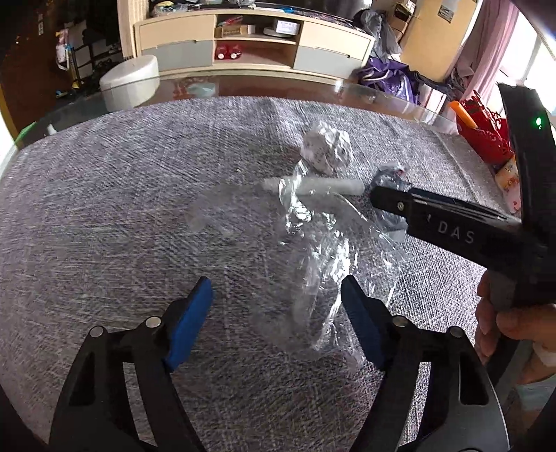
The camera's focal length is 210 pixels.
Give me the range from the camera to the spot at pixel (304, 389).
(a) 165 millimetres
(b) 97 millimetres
(b)
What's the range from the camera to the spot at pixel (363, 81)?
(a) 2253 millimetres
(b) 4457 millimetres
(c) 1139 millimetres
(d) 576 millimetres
(c)
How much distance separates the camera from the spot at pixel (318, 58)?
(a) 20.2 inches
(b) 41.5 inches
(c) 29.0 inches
(b)
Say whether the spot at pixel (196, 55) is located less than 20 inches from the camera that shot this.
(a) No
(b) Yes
(a)
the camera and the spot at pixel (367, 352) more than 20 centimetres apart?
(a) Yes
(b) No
(b)
